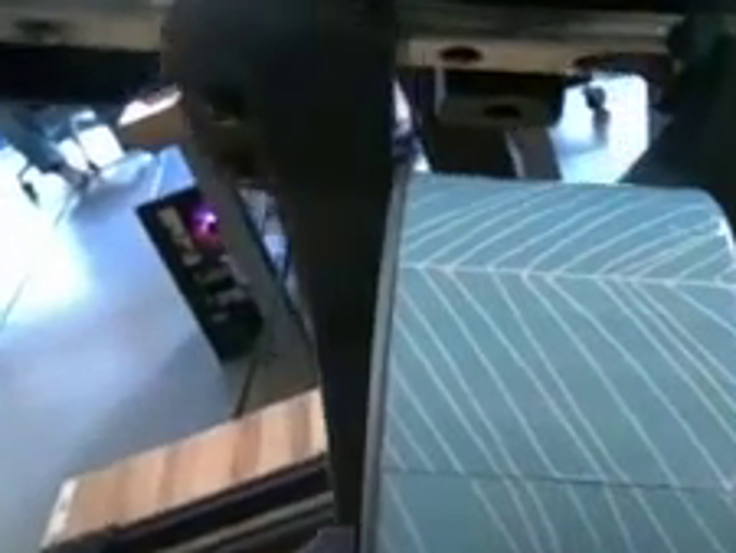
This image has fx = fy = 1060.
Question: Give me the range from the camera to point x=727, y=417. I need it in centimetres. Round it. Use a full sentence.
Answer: Point x=727, y=417 lies at roughly 9 cm from the camera.

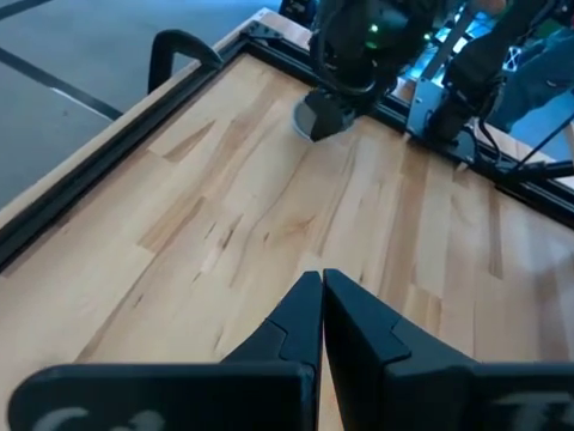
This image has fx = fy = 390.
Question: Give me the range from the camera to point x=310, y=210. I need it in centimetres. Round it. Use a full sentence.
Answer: Point x=310, y=210 lies at roughly 48 cm from the camera.

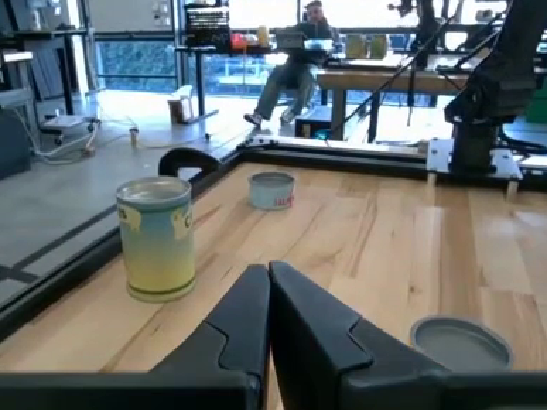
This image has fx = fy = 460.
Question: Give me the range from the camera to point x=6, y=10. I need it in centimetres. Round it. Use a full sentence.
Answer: Point x=6, y=10 lies at roughly 340 cm from the camera.

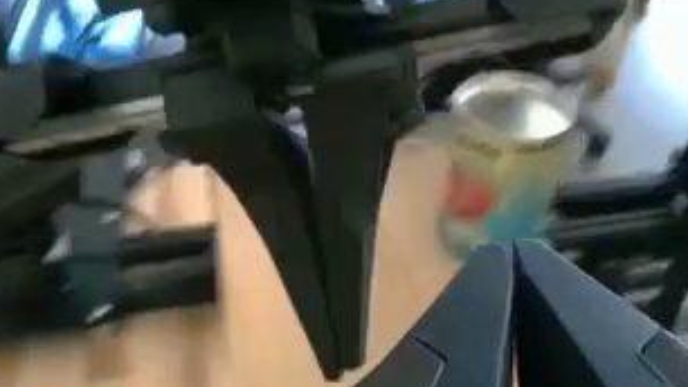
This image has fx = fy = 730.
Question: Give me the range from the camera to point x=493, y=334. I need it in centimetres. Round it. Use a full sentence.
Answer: Point x=493, y=334 lies at roughly 7 cm from the camera.

